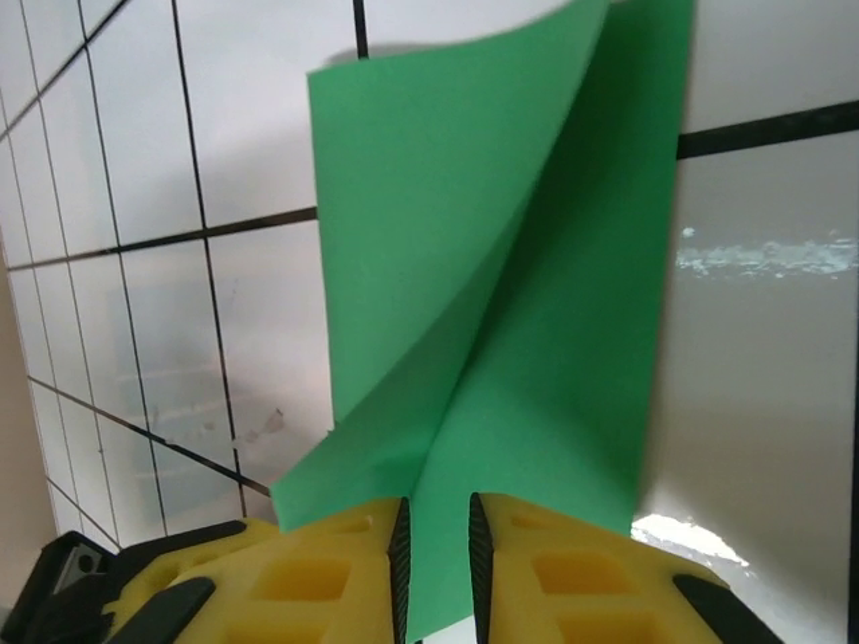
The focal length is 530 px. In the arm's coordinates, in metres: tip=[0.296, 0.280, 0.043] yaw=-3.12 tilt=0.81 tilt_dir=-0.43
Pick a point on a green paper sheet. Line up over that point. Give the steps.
Green paper sheet: at (497, 171)
Where the gripper would land: (534, 470)
Offset right in the picture: about -0.008 m
Offset up in the picture: about 0.063 m
Picture right, in the arm's axes = (cos(yaw), sin(yaw)) = (cos(-3.12), sin(-3.12)) = (-1.000, -0.022)
Picture up, in the arm's axes = (-sin(yaw), cos(yaw)) = (0.022, -1.000)
Move = offset right * picture right + offset up * picture up = -0.008 * (-1.000, -0.022) + 0.063 * (0.022, -1.000) = (0.009, -0.063) m
Target = tip + move = (0.296, 0.280) + (0.009, -0.063) = (0.305, 0.217) m
Distance to move = sqrt(0.009^2 + (-0.063)^2) = 0.064 m
Lined up before moving (within 0.02 m)? 0.064 >= 0.02, so no
